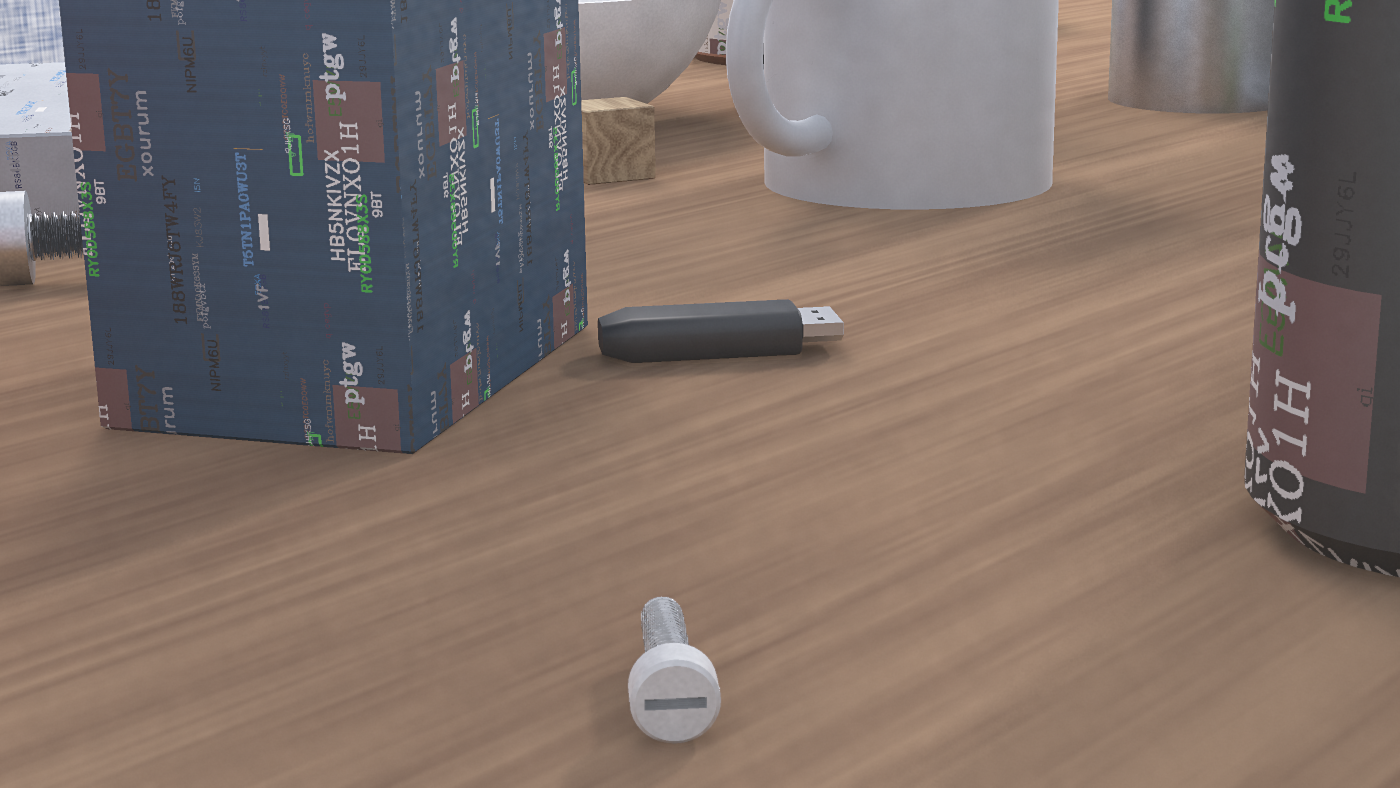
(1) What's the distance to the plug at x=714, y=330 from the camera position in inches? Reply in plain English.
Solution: Close to 17.0 inches.
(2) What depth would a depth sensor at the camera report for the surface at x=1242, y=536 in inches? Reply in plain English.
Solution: Around 13.0 inches.
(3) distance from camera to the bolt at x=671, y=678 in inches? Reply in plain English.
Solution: The depth is 10.2 inches.
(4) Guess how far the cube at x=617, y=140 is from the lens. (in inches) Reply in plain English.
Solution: Roughly 24.7 inches.
